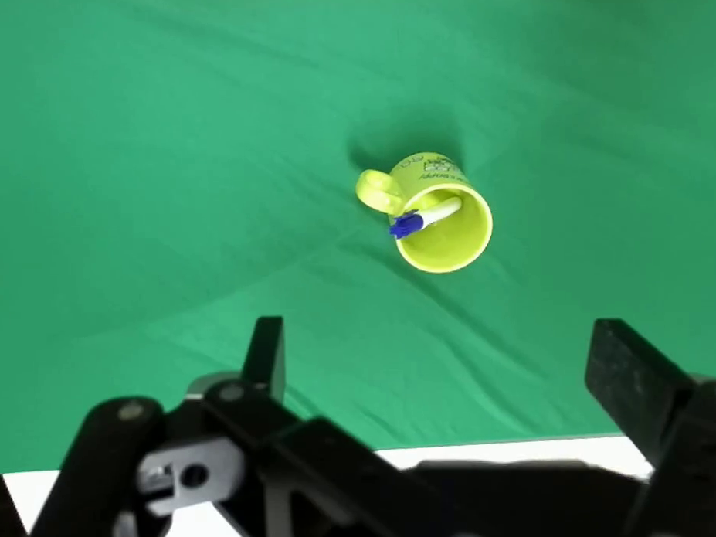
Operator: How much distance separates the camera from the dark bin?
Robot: Not found.
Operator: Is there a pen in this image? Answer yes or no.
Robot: Yes.
